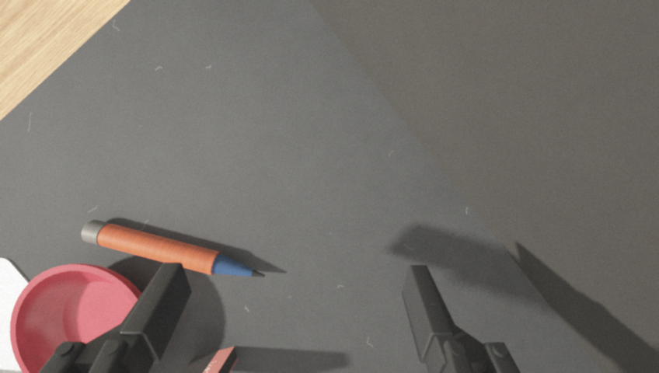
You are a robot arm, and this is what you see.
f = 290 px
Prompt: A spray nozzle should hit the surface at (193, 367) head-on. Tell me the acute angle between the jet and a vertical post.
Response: Approx. 90 deg

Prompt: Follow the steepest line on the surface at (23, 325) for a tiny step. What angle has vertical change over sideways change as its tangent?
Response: Approx. 71 deg

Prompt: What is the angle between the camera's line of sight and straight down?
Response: Approx. 4 deg

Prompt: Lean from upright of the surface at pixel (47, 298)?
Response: Approx. 45 deg

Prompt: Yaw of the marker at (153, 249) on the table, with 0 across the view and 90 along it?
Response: Approx. 14 deg

